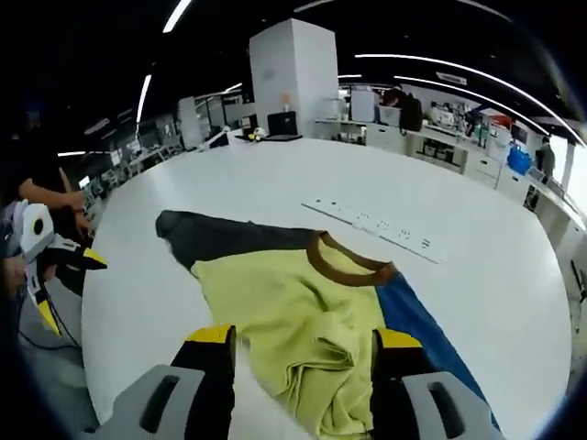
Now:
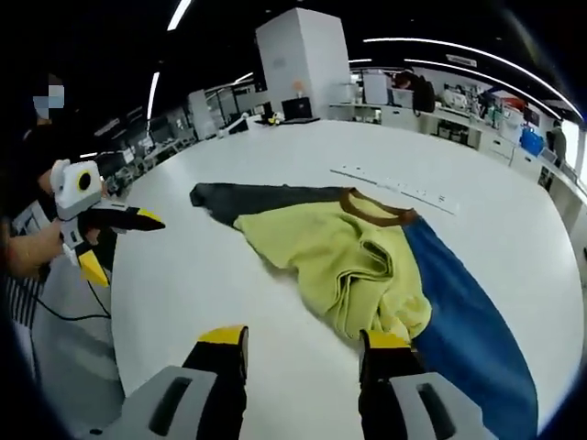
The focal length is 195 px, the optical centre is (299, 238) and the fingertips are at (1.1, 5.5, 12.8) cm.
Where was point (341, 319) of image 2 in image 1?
[291, 407]
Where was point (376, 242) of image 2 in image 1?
[332, 339]
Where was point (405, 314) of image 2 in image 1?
[363, 409]
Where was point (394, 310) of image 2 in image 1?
[350, 407]
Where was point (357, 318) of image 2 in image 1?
[308, 410]
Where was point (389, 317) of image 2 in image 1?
[341, 416]
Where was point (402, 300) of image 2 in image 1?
[361, 394]
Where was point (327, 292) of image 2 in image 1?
[279, 376]
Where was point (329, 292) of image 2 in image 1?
[280, 377]
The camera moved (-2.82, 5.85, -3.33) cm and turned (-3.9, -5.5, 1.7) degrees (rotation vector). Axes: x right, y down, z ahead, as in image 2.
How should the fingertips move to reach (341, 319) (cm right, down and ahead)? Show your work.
Same point in image 1: (291, 407)
Lens distortion: too large to triangulate
Depth ~ 16.0 cm
Right of the camera ~ 3.7 cm
Down from the camera ~ 7.2 cm
From the fingertips = (right, down, depth) - fingertips = (3.7, 7.2, 16.0) - (1.1, 5.5, 12.8) = (2.6, 1.7, 3.2) cm
Between the fingers? no
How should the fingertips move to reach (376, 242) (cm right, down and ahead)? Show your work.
Same point in image 1: (332, 339)
Lens distortion: too large to triangulate
Depth ~ 16.3 cm
Right of the camera ~ 6.8 cm
Down from the camera ~ 0.4 cm
From the fingertips = (right, down, depth) - fingertips = (6.8, 0.4, 16.3) - (1.1, 5.5, 12.8) = (5.7, -5.1, 3.5) cm
Between the fingers? no
